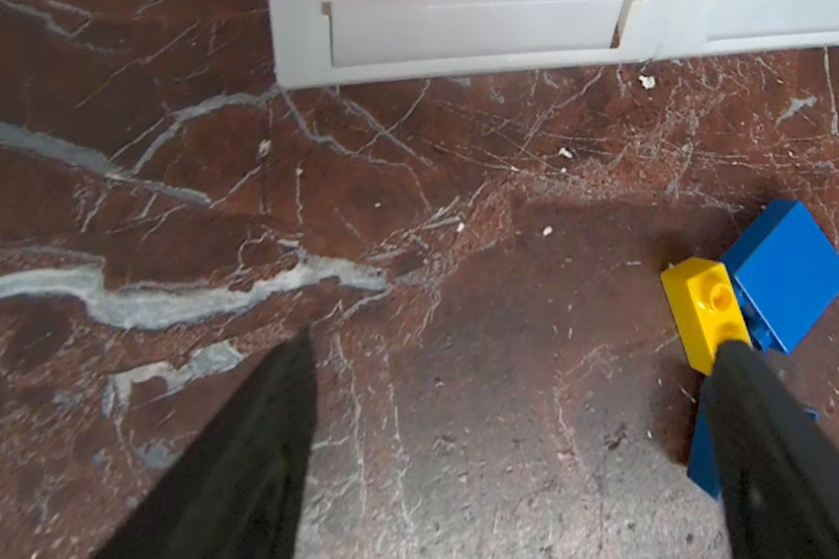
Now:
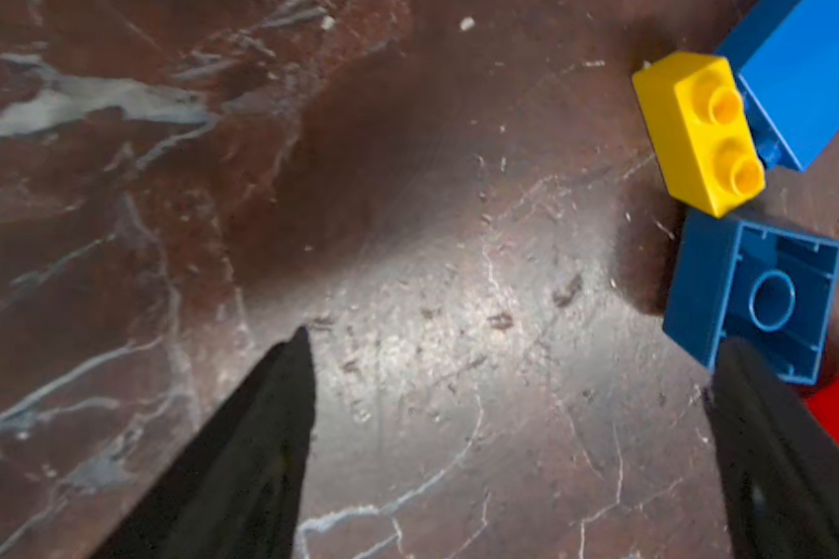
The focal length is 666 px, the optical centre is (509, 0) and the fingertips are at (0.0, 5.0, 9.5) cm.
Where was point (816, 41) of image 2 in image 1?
[792, 254]
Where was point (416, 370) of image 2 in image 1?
[506, 485]
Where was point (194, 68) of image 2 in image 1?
[381, 253]
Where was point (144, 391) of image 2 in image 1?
[335, 475]
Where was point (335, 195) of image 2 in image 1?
[460, 346]
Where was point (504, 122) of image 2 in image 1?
[571, 303]
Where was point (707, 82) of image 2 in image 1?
[709, 280]
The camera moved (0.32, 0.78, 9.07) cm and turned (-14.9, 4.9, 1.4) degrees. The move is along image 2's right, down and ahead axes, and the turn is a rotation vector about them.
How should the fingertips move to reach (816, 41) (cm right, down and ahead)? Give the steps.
Match in image 1: (792, 254)
Lens distortion: small
With the camera's turn undone = (792, 254) rotated by (14.9, -4.9, -1.4) degrees = (716, 59)
Parallax in x = 716 - 816 = -100 px
Pixels from centre = 716 - 509 = 207 px
Depth = (focal length * move right - pixels from centre * move ahead) / parallax = (666 * 0.32 - 207 * 9.07) / (-100) = (213.12 - 1877.49) / (-100) = -1664.37 / (-100) = 16.6 cm
Right of the camera = (x - centre x) * depth / focal length = (816 - 509) * 16.6 / 666 = 7.7 cm
Down from the camera = (y - centre y) * depth / focal length = (41 - 0) * 16.6 / 666 = 1.0 cm
Offset = (right, down, depth) - fingertips = (7.7, 1.0, 16.6) - (0.0, 5.0, 9.5) = (7.7, -4.0, 7.1) cm
Between the fingers? no
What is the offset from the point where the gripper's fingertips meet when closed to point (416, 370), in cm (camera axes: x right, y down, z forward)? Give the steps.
Match in image 1: (506, 485)
Lens distortion: small, but non-square pixels can throw off triangulation
Depth by eye: about 14.7 cm
Right of the camera: about -2.1 cm
Down from the camera: about 7.7 cm
Offset = (right, down, depth) - fingertips = (-2.1, 7.7, 14.7) - (0.0, 5.0, 9.5) = (-2.1, 2.7, 5.2) cm
Between the fingers? no
